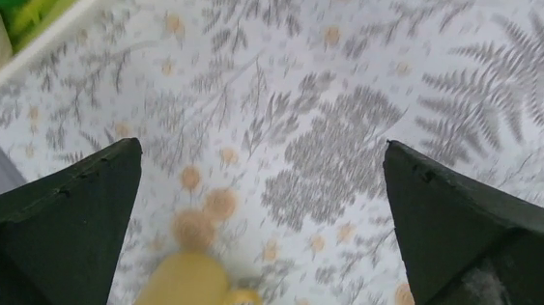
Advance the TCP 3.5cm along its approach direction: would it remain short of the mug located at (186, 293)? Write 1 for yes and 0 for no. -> 0
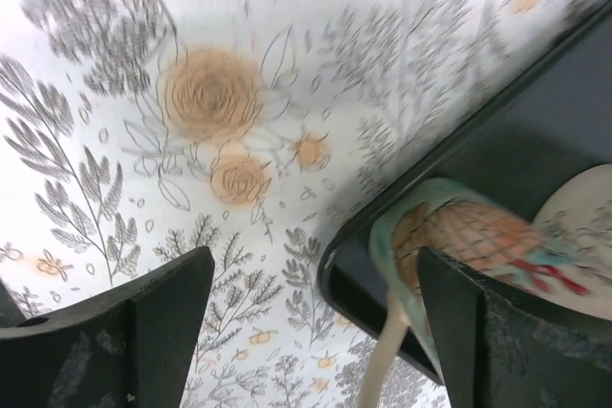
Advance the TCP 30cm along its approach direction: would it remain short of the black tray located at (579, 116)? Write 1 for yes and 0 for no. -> 0
